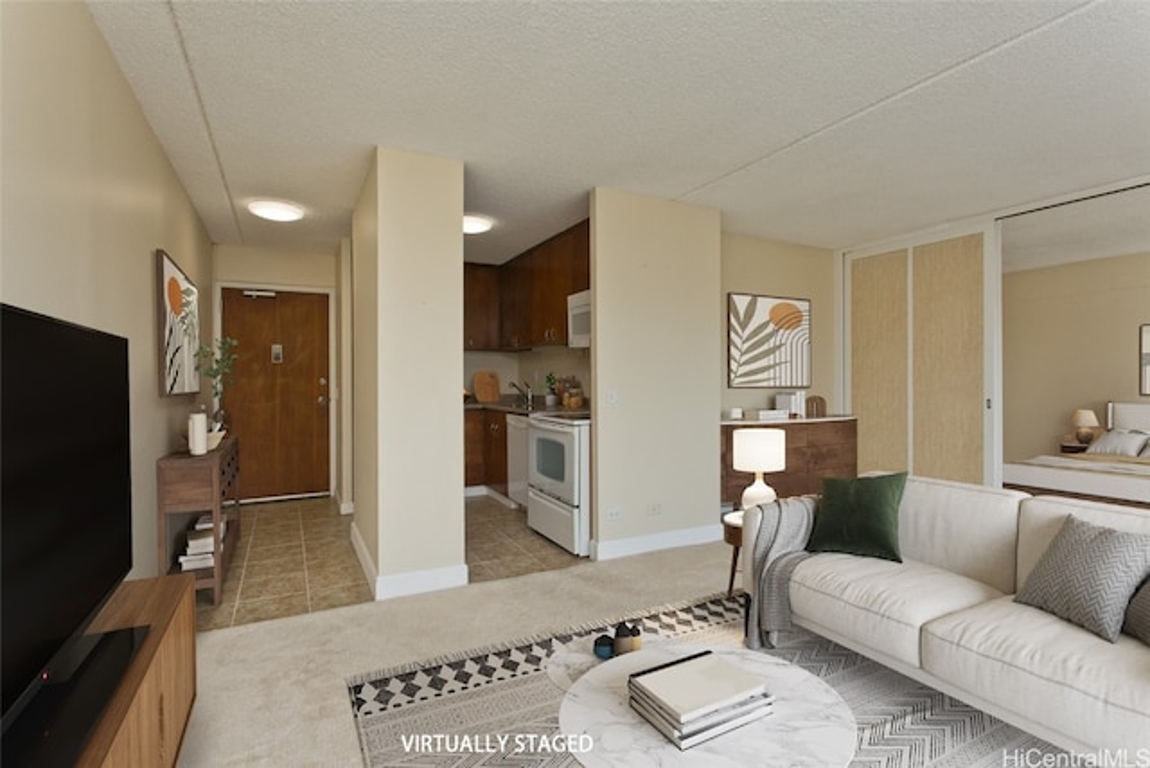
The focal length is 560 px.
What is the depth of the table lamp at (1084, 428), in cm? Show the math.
Endpoints: (1085, 408), (1085, 444)
True size ≈ 33.2 cm
Size in the image = 444 - 408 = 36 px
Depth = focal length · true size / size in the image = 560 · 33.2 / 36 = 516.4 cm
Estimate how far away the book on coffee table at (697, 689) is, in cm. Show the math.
Endpoints: (629, 681), (765, 691)
True size ≈ 34.6 cm
Size in the image = √((765 - 629)² + (691 - 681)²) = 136 px
Depth = focal length · true size / size in the image = 560 · 34.6 / 136 = 142.5 cm
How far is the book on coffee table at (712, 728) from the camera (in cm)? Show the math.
Endpoints: (631, 708), (773, 708)
True size ≈ 33.9 cm
Size in the image = 773 - 631 = 142 px
Depth = focal length · true size / size in the image = 560 · 33.9 / 142 = 133.7 cm
